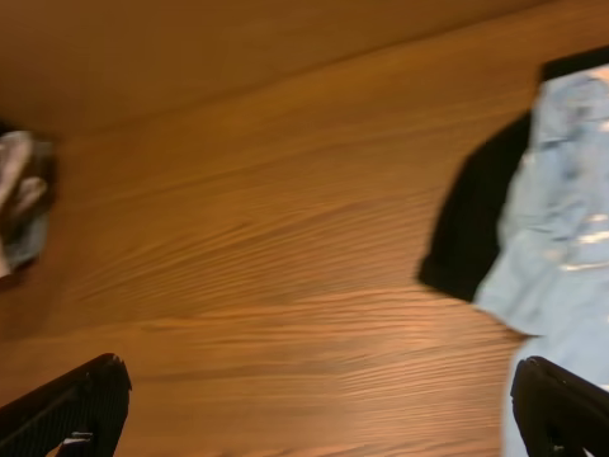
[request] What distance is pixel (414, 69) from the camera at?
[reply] About 59.0 centimeters.
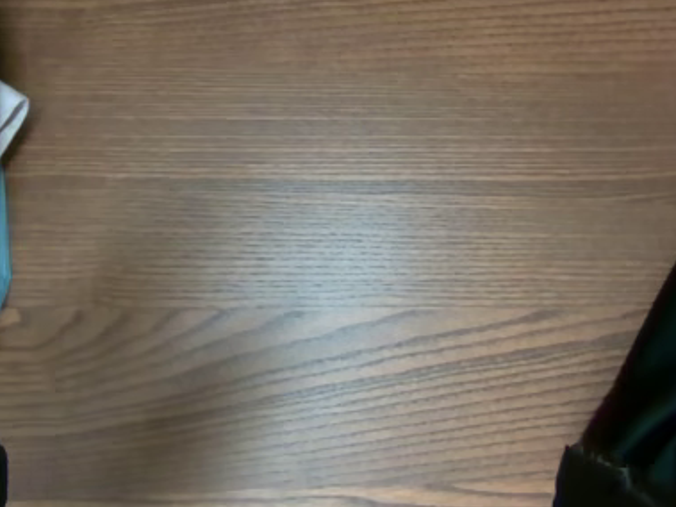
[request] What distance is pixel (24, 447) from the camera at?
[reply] About 35.5 centimeters.
